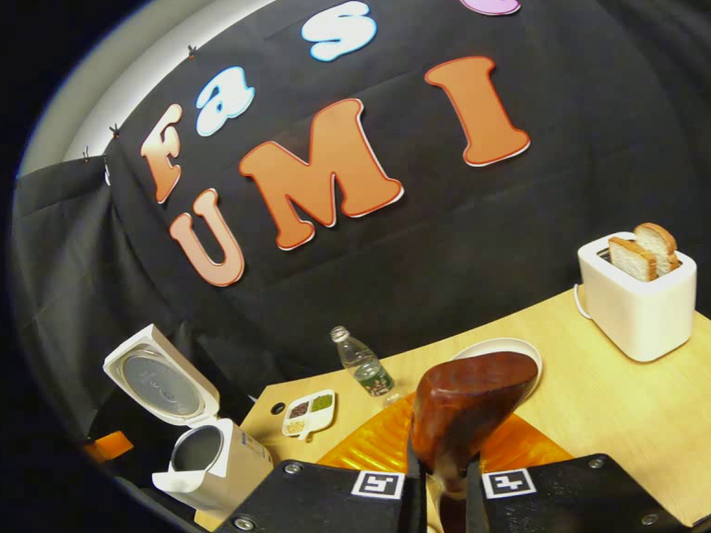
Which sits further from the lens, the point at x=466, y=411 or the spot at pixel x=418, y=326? spot at pixel x=418, y=326
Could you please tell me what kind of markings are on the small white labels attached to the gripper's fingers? Black-and-white square marker patterns.
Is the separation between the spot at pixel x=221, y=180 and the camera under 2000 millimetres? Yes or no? yes
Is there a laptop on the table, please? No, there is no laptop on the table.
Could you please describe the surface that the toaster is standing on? It is standing on a light, wood-coloured tabletop.
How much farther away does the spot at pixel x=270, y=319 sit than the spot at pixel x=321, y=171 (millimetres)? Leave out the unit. 246
